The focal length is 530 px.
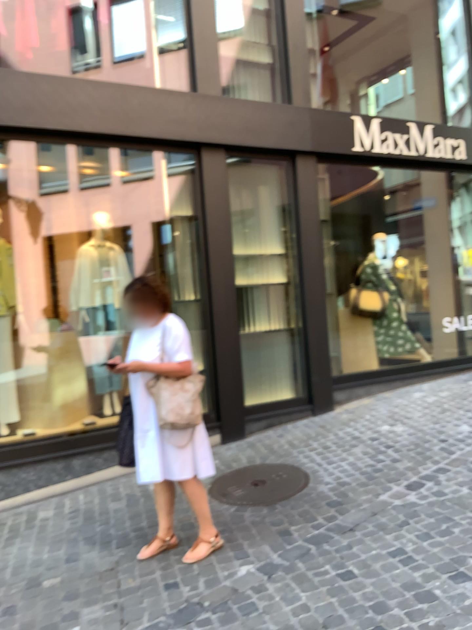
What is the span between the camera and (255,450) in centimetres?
460

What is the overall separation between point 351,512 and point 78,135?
11.7 ft

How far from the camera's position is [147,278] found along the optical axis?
3123 millimetres

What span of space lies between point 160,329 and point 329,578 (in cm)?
152

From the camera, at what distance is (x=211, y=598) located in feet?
8.48

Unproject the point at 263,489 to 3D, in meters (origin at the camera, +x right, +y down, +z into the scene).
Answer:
(0.18, 1.25, 3.77)

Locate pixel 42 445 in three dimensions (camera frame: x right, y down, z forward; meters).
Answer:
(-1.55, 1.05, 4.22)

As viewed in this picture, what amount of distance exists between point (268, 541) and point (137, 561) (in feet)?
2.43

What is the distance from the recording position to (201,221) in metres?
4.99

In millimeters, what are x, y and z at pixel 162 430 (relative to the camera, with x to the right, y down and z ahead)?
(-406, 639, 2896)

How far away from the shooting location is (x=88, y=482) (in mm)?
4293

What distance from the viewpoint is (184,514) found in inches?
135

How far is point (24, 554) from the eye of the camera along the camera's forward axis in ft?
10.8

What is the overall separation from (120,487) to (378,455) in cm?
201

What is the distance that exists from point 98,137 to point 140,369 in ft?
8.18

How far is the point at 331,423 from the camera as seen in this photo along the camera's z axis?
4.99 m

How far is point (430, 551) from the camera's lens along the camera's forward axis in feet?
8.61
